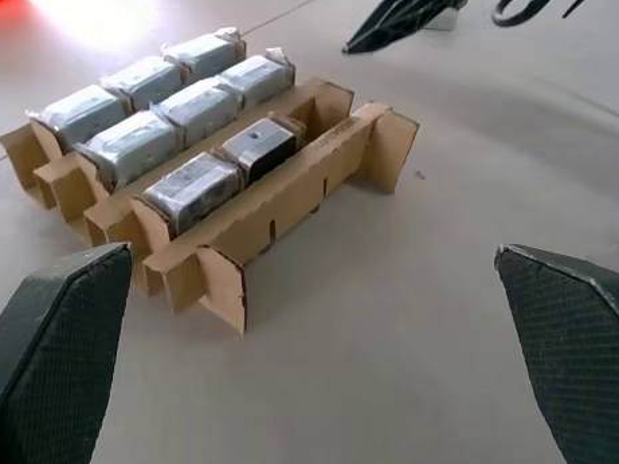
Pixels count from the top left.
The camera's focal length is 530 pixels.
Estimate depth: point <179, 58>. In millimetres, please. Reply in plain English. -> In this image, the depth of point <179, 58> is roughly 322 millimetres.
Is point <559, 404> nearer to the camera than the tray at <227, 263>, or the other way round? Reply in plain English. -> Comparing the tray at <227, 263> with point <559, 404>, the nearer to the camera is point <559, 404>.
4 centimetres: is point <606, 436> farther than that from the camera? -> yep
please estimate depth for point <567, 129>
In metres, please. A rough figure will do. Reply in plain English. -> Measured from the camera, point <567, 129> is 0.39 metres away.
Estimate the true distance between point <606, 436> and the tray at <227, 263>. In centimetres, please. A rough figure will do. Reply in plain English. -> The distance separating point <606, 436> and the tray at <227, 263> is roughly 17 centimetres.
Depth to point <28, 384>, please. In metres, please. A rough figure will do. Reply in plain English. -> The range from the camera to point <28, 384> is 0.06 metres.
